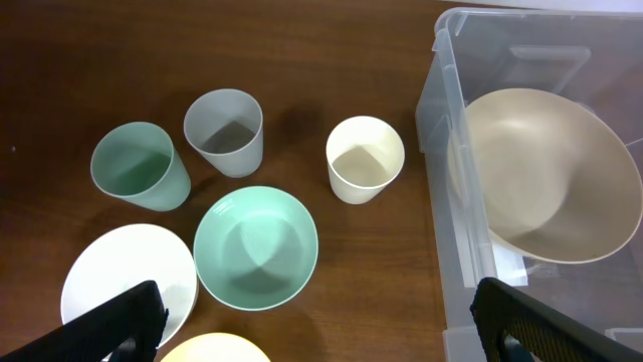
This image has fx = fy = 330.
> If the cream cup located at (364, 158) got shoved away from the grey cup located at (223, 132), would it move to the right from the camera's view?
Yes
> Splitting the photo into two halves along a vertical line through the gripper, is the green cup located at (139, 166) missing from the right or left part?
Right
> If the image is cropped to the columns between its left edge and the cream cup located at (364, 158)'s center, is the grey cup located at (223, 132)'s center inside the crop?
Yes
